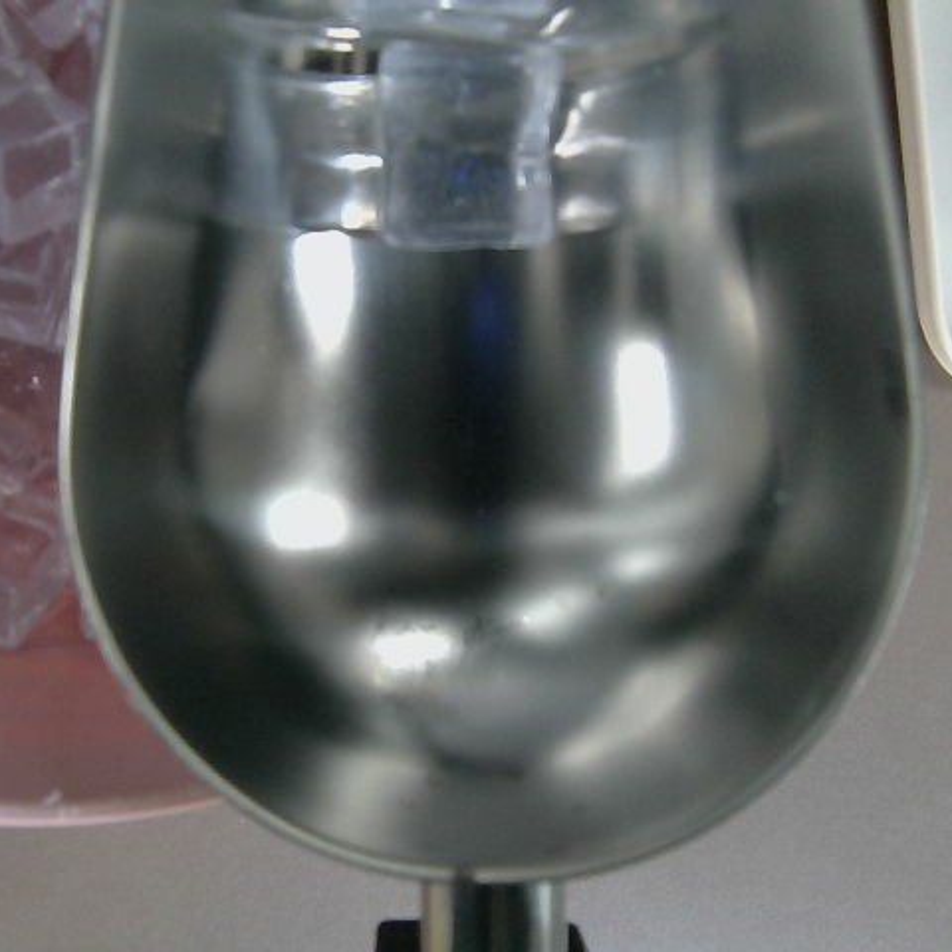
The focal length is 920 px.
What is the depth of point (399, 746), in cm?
11.0
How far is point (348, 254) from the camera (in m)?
0.115
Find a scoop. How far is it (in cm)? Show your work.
Pixel: (490, 441)
Opposite edges: (64, 476), (919, 476)
Size in pixels = 919 - 64 = 855 px
Real size ≈ 10.5 cm
Distance from the camera = focal length × real size / size in pixels = 920 × 10.5 / 855 = 11.3 cm
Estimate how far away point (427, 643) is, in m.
0.114
